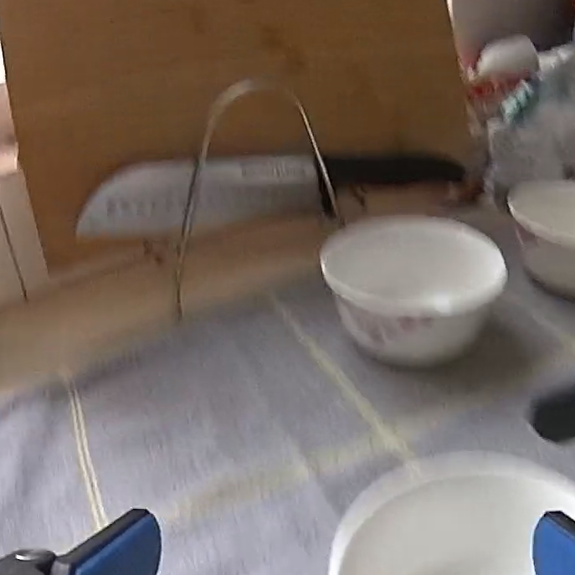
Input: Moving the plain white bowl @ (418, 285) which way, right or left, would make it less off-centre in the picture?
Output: left
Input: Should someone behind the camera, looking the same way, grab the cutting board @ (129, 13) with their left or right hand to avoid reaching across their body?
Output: left
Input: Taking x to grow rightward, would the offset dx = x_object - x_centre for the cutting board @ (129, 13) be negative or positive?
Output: negative
